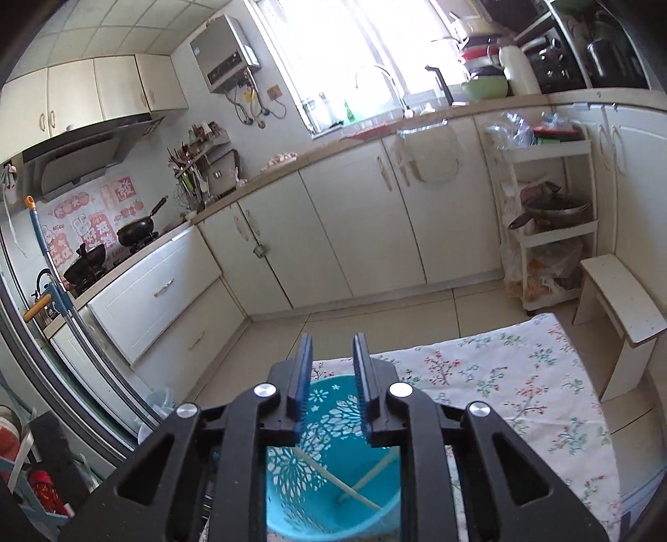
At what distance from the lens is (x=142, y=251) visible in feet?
3.113

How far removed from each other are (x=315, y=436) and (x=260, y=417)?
170 mm

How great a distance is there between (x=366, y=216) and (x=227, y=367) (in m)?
1.068

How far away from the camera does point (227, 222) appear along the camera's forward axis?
1.213 metres

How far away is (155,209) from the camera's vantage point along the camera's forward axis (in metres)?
1.187

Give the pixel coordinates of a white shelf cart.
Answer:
(556,233)

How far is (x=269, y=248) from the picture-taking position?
123.4 centimetres

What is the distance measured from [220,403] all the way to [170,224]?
136.2 cm

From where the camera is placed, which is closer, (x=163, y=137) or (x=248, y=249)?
(x=248, y=249)

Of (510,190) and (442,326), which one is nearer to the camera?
(510,190)

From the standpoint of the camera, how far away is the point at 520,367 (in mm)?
260

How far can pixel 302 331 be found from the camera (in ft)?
4.305

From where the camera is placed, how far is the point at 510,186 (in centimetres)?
67.0

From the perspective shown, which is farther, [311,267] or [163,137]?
[163,137]

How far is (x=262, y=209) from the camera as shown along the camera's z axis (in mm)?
1131

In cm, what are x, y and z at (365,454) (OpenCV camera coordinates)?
(3.4, 18.5, 22.4)

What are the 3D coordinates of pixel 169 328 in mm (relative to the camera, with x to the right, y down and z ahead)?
(-790, 234, 1041)

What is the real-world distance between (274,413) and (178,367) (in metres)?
1.280
